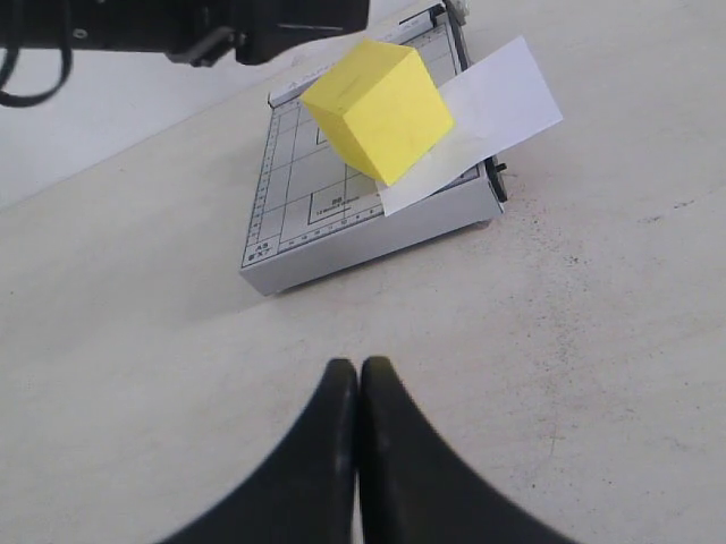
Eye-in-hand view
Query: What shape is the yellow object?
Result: A cube
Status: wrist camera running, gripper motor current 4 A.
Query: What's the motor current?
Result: The gripper motor current is 4 A.
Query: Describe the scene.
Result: A yellow cube and a white sheet sit on a grey, box-like object with a grid of dark lines on top. It rests on a pale, scuffed surface. Black, partly blurred parts show at the top left and bottom of the view.
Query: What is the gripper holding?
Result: Nothing, as far as can be seen
Query: How far would I have to move to get from the yellow cube at pixel (374, 108) to the table at pixel (589, 340) in a straight line (centimetres)?
Result: About 17.3 cm.
Query: Find how much deeper the surface at (494, 188) is than the table at pixel (589, 340) in this image. Measure in centimetres.
Result: About 5.9 cm.
